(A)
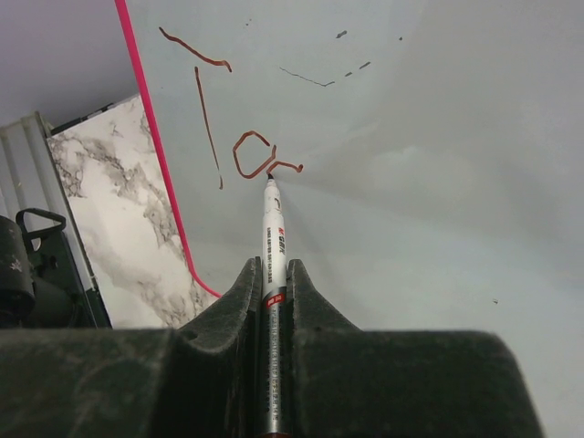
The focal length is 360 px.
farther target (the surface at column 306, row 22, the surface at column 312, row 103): surface at column 312, row 103
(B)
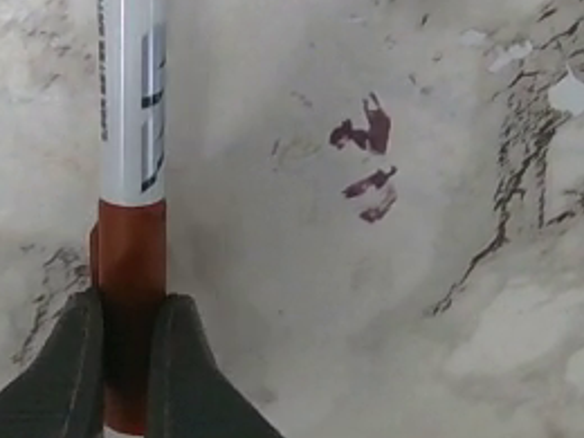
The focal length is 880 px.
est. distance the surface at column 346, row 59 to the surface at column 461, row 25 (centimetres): 1.9
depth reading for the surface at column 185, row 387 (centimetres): 10.1
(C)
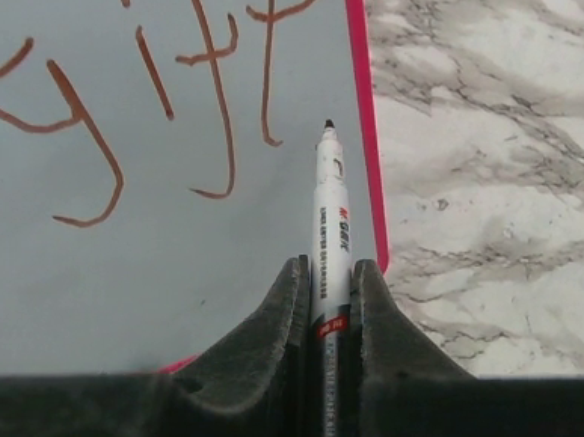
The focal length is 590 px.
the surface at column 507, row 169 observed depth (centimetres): 34.7
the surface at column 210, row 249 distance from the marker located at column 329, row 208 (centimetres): 9.7
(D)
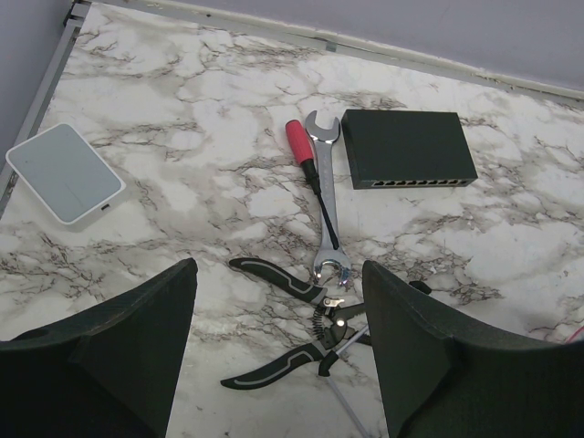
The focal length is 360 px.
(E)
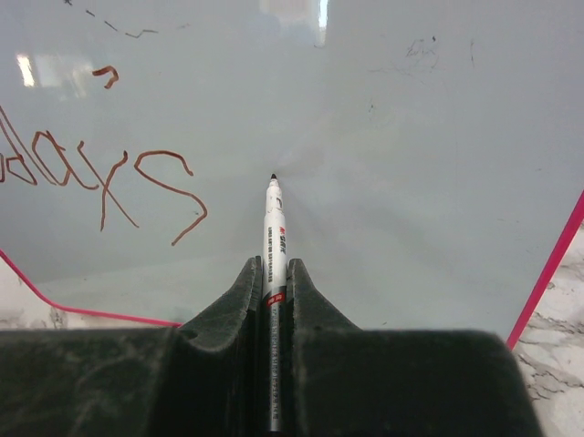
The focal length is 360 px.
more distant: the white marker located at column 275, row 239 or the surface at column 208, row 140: surface at column 208, row 140
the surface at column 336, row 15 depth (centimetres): 14.0
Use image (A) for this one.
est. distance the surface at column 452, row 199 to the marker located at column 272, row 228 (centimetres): 7.9
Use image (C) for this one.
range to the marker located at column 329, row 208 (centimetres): 15.7
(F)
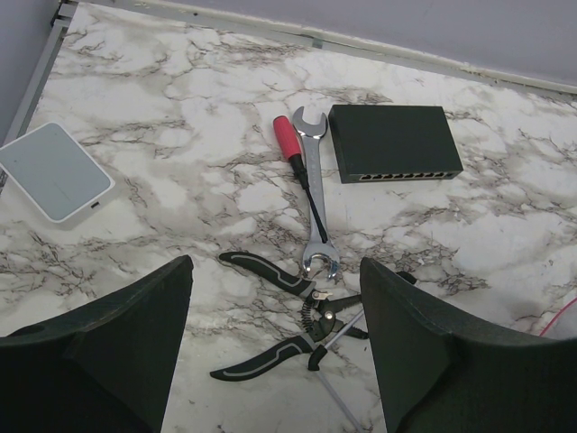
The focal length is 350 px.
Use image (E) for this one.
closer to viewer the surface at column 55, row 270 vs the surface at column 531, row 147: surface at column 531, row 147
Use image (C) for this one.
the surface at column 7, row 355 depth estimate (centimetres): 25.2
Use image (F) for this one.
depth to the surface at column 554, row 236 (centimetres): 46.7
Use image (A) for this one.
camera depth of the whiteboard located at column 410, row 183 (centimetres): 15.9
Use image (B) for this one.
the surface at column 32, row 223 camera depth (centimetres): 15.4
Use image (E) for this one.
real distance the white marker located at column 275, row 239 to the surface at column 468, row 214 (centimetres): 10.5
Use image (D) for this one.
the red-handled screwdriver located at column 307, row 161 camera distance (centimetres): 41.8
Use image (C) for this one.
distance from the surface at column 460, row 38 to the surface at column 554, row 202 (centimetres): 13.0
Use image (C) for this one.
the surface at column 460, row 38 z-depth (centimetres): 38.6
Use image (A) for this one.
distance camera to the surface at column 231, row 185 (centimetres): 21.8
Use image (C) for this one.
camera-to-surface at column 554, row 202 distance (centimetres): 33.7
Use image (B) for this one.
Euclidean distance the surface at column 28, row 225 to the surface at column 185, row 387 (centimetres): 6.7
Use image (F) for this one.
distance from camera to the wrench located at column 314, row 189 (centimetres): 41.7
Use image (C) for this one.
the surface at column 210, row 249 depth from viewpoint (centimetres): 24.3
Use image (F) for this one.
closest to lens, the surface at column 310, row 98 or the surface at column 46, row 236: surface at column 46, row 236
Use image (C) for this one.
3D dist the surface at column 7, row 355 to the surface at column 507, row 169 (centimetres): 27.5
